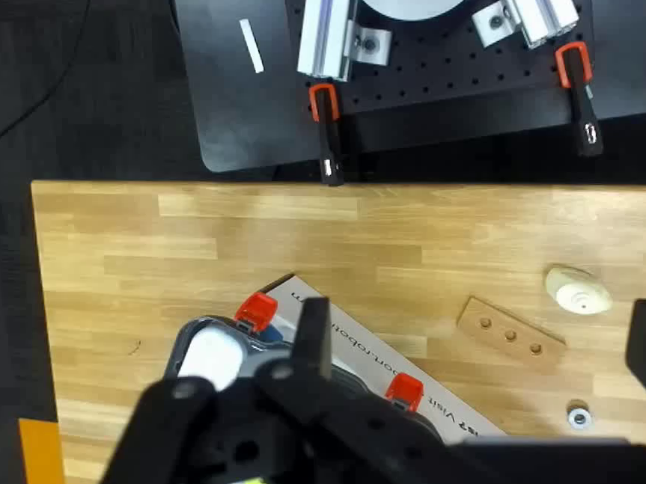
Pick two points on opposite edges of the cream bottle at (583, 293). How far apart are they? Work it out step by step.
True size ≈ 7.0 cm
Endpoints: (543, 280), (612, 303)
Size in the image = √((612 − 543)² + (303 − 280)²) = 73 px
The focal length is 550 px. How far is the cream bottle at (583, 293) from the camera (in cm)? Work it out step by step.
Depth = focal length × true size ÷ size in the image = 550 × 7.0 ÷ 73 = 52.7 cm
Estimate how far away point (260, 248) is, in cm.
68.0
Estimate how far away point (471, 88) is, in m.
0.57
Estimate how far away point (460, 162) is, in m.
1.29
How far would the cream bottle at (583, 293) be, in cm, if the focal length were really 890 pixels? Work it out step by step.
Depth = focal length × true size ÷ size in the image = 890 × 7.0 ÷ 73 = 85.3 cm
